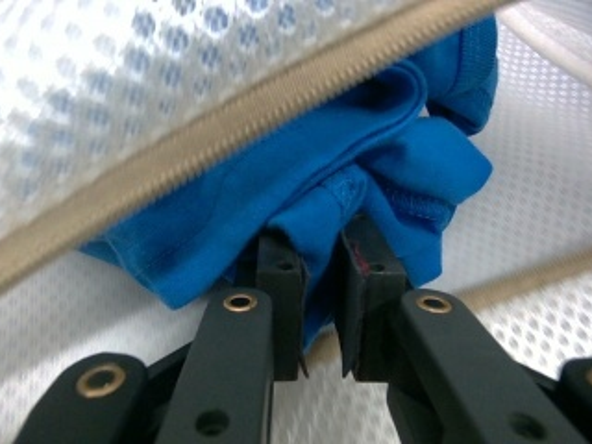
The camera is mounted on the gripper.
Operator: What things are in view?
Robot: A blue cloth, white mesh fabric with beige trim, and a black gripper are in view.
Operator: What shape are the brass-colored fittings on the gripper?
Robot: Round, ring-like
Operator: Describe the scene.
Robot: A black two-fingered gripper is closed around a crumpled blue cloth. The cloth sits amid white mesh fabric with beige trim, which looks like a mesh bag or basket.
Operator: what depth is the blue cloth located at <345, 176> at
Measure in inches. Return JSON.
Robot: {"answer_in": 3.6}
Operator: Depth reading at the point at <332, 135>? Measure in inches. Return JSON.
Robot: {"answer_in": 3.6}
